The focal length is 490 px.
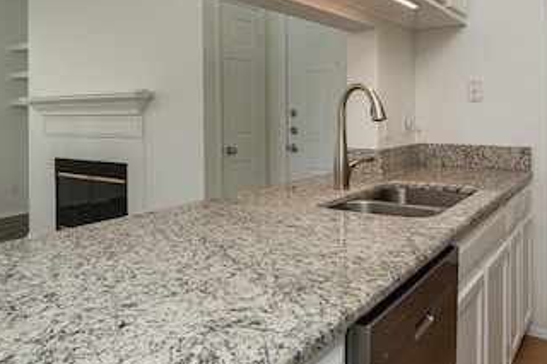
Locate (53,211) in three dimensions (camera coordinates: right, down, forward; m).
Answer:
(-1.99, 0.24, 4.48)

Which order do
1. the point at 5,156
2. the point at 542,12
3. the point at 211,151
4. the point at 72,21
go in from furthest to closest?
the point at 5,156 > the point at 72,21 > the point at 211,151 > the point at 542,12

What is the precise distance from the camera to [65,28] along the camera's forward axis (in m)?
4.24

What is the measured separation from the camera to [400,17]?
7.74 feet

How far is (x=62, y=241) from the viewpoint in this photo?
1.26 meters

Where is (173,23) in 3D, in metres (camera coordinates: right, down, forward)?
(-0.73, -1.17, 3.44)

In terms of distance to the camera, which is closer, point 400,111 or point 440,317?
point 440,317

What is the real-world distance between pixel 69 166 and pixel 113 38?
1.21 metres

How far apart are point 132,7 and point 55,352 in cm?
352

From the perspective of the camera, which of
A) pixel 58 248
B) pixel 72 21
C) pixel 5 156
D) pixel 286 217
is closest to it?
pixel 58 248

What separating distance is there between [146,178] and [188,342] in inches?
124

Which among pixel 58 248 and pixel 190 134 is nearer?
pixel 58 248

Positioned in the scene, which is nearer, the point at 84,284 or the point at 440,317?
the point at 84,284

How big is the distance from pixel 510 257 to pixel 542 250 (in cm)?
70

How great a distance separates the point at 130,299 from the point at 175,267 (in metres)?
0.18

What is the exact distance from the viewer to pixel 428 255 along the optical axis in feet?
3.84

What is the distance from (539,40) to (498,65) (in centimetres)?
23

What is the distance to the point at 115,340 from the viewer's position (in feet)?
2.36

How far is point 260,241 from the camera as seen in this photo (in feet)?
4.10

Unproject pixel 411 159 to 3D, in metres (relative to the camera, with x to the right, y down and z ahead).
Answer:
(0.79, -0.14, 2.83)

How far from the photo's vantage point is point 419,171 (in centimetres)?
258

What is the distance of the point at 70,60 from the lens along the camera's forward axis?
168 inches

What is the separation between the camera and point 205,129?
3367 millimetres
